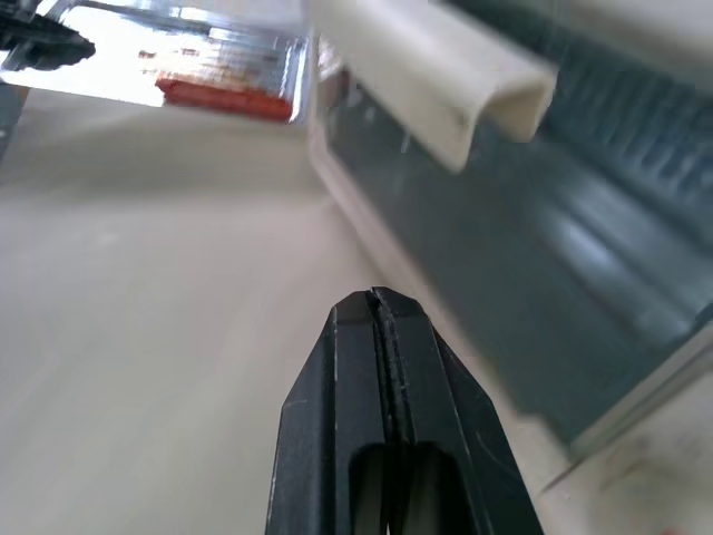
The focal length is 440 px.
The range from the camera to the spot at pixel column 431, row 392 is 63 mm.
The distance from the camera to the spot at pixel column 488, row 448 is 58 mm.
From the lens, the spot at pixel column 357, row 259 is about 292 mm away.
The photo places the spot at pixel column 383, row 414 at a depth of 61 mm.
A straight line from the spot at pixel column 392, row 401 to the spot at pixel column 658, row 441 would be 119 mm long.
The spot at pixel column 382, row 252 has a depth from the camera of 258 mm.
